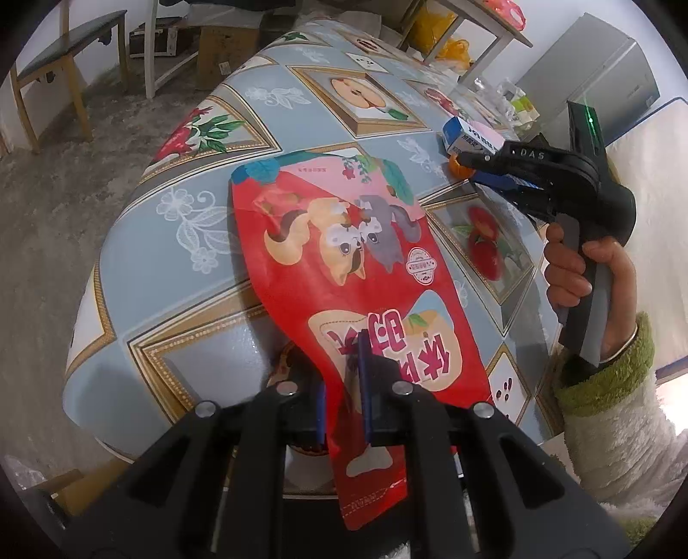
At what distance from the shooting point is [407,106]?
0.288 meters

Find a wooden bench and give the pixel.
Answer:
(64, 38)

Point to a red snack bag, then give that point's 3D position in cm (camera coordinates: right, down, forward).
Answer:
[344, 240], at (-0.1, -1.8, 14.4)

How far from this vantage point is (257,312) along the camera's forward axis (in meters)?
0.120

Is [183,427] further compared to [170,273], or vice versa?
[170,273]

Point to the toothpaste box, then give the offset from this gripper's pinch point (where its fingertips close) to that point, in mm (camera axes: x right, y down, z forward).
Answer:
(468, 137), offset (132, -181, 105)

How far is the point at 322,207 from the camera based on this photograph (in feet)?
0.476

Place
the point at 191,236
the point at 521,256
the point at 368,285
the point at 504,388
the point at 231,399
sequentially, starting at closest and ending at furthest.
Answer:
1. the point at 231,399
2. the point at 191,236
3. the point at 368,285
4. the point at 504,388
5. the point at 521,256

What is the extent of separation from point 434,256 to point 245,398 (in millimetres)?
150

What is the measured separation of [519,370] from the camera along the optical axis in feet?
0.599

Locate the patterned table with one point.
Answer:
(180, 301)

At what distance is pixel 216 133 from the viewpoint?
150 millimetres

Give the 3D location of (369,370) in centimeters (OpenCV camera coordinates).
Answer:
(0.9, 3.6, 9.4)

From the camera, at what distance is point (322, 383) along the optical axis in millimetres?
87

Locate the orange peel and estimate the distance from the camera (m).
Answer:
(458, 171), 0.249 m

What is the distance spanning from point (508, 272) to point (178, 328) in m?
0.268

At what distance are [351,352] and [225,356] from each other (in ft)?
0.192

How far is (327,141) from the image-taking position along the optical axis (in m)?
0.191

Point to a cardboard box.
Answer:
[224,47]

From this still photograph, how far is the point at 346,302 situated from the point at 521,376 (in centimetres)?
17.8

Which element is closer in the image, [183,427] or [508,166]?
[183,427]

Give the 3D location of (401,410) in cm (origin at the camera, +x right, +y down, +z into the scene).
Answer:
(1.7, 4.3, 7.4)

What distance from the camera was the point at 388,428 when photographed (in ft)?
0.222
